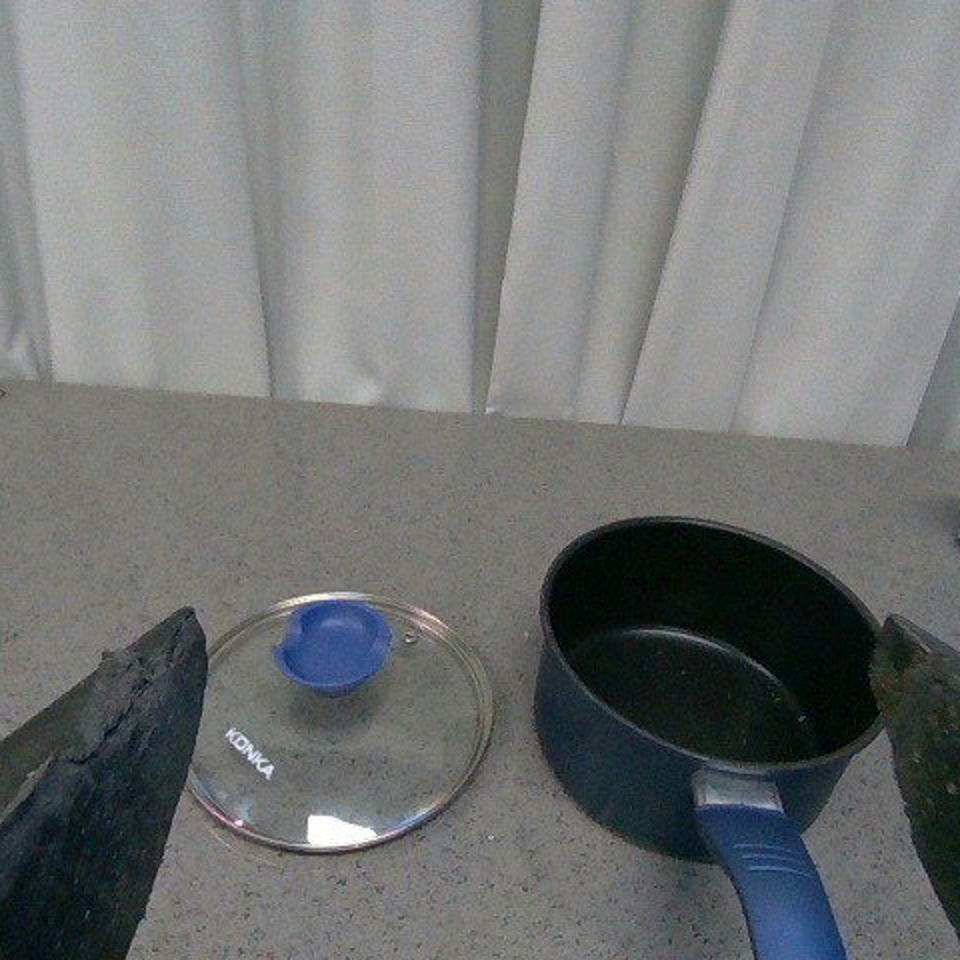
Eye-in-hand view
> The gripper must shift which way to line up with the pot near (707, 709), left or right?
Right
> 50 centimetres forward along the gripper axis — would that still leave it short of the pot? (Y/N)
N
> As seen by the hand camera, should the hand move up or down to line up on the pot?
Down
